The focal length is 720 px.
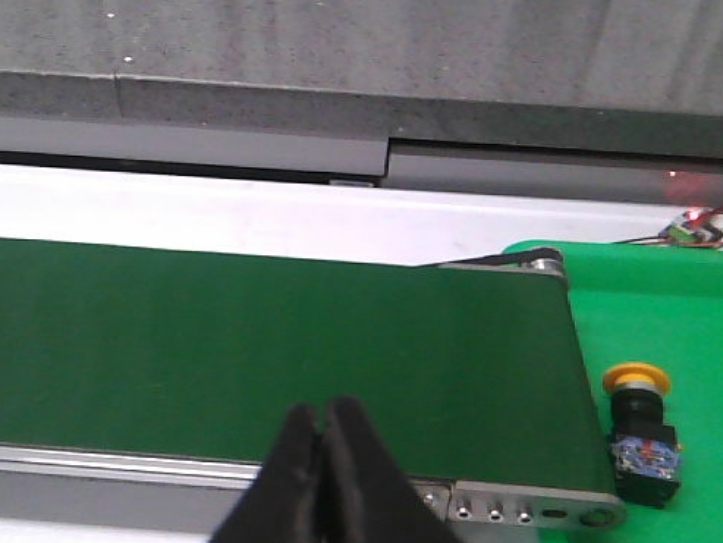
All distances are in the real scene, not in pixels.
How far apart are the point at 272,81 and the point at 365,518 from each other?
51.7 cm

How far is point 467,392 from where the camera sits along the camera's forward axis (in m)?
0.382

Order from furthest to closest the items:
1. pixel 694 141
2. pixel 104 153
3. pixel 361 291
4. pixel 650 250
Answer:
pixel 104 153, pixel 694 141, pixel 650 250, pixel 361 291

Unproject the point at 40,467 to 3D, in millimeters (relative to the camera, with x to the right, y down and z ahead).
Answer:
(-157, 96, 349)

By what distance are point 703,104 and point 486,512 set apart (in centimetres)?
37.9

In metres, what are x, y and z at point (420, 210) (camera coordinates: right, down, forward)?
(0.049, -0.051, 0.606)

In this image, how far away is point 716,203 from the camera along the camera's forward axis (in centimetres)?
63.1

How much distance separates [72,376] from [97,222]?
23.2cm

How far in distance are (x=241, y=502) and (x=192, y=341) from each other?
322 millimetres

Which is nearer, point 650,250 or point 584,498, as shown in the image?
point 584,498

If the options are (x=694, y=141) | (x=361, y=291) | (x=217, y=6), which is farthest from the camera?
(x=217, y=6)

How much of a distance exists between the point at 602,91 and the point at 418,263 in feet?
0.639

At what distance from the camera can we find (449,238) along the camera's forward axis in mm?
583

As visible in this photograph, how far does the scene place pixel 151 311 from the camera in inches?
16.09

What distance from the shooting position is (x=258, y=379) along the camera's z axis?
37.9 centimetres

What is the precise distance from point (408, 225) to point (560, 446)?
266mm

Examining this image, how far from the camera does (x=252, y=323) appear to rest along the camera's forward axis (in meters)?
0.407

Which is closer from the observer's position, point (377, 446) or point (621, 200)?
point (377, 446)

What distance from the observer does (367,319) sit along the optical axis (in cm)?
41.5

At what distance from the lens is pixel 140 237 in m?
0.565

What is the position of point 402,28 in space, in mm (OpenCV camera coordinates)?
(36, -215, 642)

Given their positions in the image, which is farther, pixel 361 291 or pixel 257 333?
pixel 361 291

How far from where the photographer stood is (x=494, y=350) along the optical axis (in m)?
0.405
